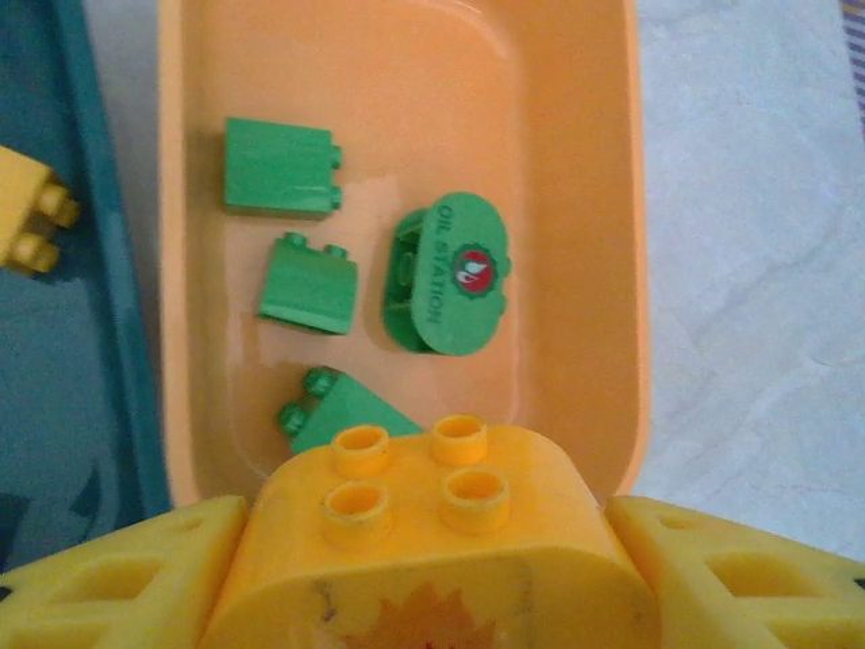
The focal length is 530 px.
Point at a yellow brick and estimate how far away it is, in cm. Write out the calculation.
Position in the image: (34, 225)
Edge pixels: (39, 161), (39, 272)
Apparent size = 272 - 161 = 111 px
Physical size ≈ 3.4 cm
Depth = focal length · physical size / apparent size = 530 · 3.4 / 111 = 16.2 cm
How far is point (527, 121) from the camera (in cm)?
24.6
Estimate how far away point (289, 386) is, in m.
0.207
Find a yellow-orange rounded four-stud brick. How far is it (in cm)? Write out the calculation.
Position in the image: (433, 521)
Edge pixels: (243, 532), (614, 532)
Apparent size = 614 - 243 = 371 px
Physical size ≈ 5.3 cm
Depth = focal length · physical size / apparent size = 530 · 5.3 / 371 = 7.6 cm
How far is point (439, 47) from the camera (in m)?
0.234
